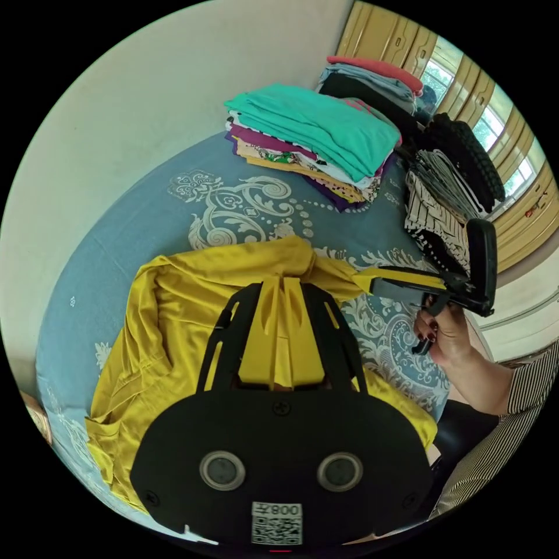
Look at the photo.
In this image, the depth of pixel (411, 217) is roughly 0.295 meters.
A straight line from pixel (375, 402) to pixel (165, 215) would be 0.375 meters long.
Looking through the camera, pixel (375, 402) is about 0.046 meters away.
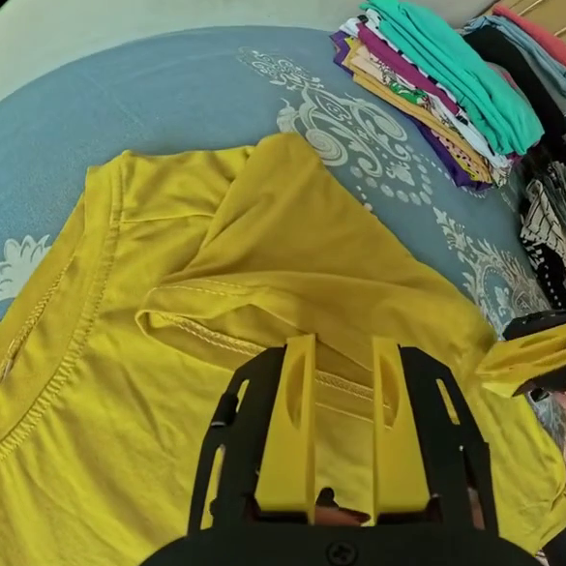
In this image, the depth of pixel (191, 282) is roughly 0.167 meters.
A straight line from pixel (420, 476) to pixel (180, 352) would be 0.144 meters long.
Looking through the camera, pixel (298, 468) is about 0.060 meters away.
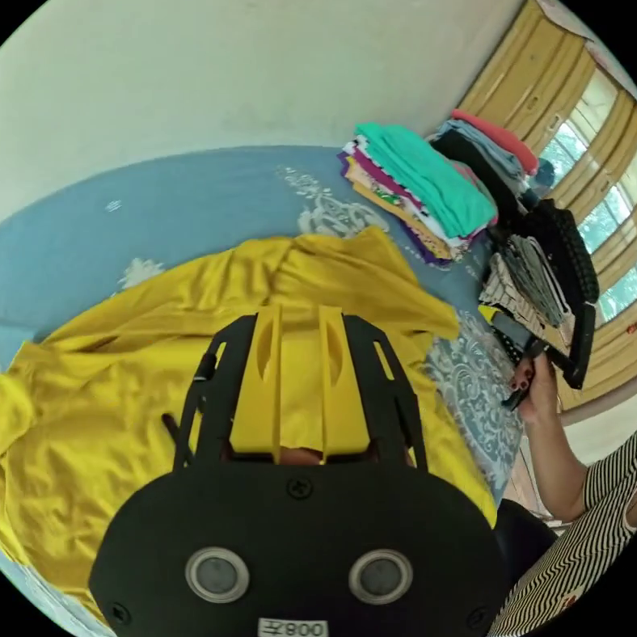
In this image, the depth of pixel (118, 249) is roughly 0.223 meters.
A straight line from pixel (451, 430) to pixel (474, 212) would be 0.434 meters long.
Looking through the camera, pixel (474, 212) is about 0.399 meters away.
